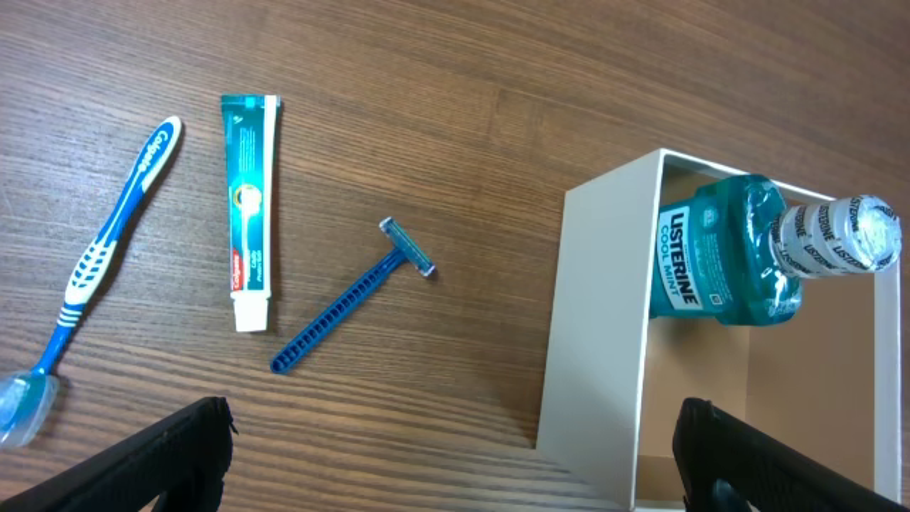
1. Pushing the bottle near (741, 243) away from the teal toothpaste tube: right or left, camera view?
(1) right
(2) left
(1) right
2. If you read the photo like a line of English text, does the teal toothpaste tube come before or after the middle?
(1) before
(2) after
(1) before
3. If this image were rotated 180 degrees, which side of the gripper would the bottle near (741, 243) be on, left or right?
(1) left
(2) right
(1) left
